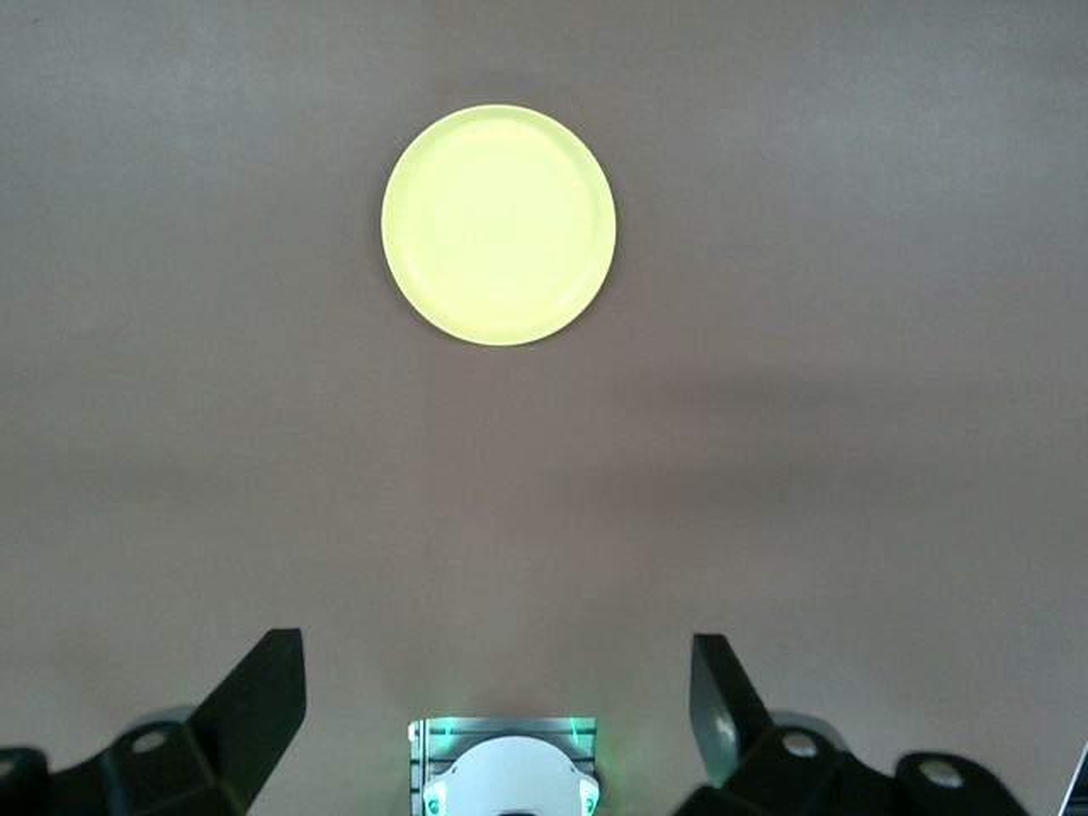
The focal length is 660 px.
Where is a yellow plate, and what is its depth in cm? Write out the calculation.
Location: (497, 211)
Edge pixels: (498, 106), (498, 344)
Span in pixels = 344 - 106 = 238 px
Real span ~ 18.4 cm
Distance from the camera = focal length * real span / span in pixels = 660 * 18.4 / 238 = 51.0 cm
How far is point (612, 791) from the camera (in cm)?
71.3
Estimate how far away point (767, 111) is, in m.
0.521
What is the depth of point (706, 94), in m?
0.514
